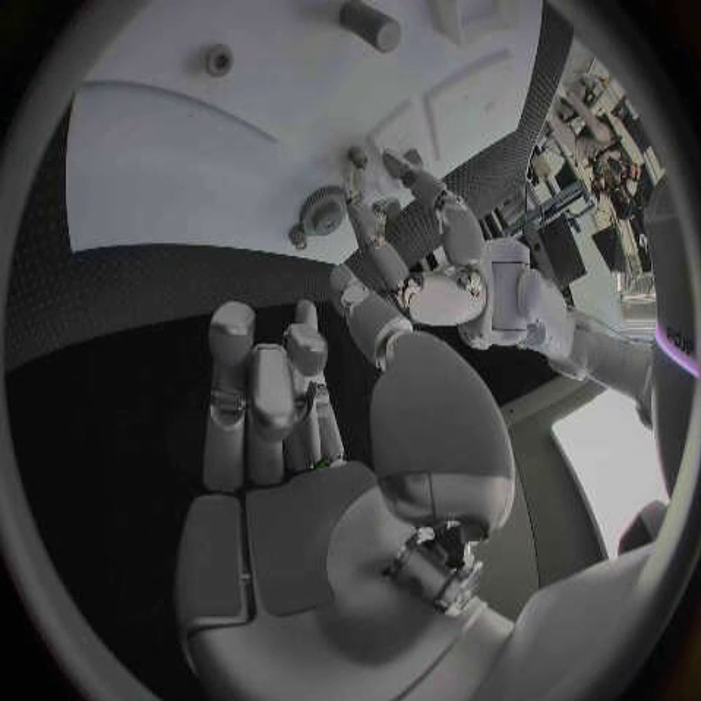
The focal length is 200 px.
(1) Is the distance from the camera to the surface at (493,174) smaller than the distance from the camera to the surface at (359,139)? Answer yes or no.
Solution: no
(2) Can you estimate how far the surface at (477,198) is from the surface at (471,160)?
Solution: 18.7cm
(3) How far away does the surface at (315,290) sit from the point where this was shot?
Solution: 41.9cm
